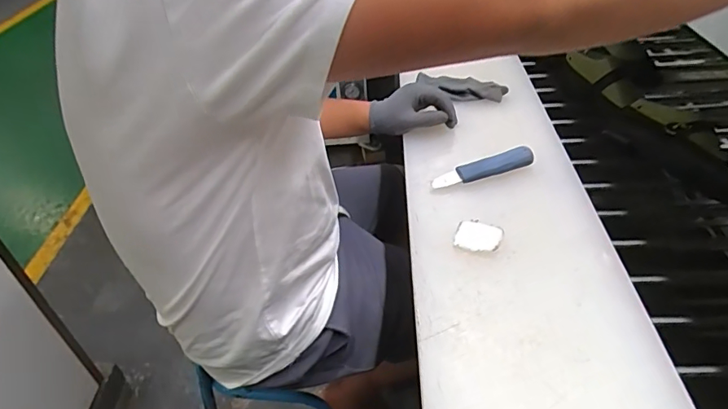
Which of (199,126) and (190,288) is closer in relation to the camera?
(199,126)

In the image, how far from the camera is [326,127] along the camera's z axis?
0.83 m

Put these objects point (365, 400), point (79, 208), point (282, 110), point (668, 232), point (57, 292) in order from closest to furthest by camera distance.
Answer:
point (282, 110), point (668, 232), point (365, 400), point (57, 292), point (79, 208)

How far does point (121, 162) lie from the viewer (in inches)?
18.48

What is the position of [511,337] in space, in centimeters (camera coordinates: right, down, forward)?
(15.2, 13.7, 50.1)

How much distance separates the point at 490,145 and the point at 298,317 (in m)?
0.37

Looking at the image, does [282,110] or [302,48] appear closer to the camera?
[302,48]

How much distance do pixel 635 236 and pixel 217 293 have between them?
564mm

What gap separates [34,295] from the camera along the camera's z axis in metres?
1.00

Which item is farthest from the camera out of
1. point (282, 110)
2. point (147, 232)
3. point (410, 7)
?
point (147, 232)

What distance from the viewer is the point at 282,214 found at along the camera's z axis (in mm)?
573

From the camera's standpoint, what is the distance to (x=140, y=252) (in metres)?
0.56

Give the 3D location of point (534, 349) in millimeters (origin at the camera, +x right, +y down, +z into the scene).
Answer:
(173, 146, 491)

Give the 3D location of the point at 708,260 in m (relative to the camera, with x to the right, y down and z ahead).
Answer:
(0.478, 0.077, 0.674)

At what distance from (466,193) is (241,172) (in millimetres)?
317

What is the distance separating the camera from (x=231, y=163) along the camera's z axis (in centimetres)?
48.8

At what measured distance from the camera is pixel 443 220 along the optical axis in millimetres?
632

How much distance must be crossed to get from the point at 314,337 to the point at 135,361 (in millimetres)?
919

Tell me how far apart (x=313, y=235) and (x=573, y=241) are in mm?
328

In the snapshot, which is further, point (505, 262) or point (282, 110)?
point (505, 262)

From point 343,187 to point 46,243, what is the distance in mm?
1388

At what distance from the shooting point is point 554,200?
0.64m

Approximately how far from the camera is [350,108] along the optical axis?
2.646ft
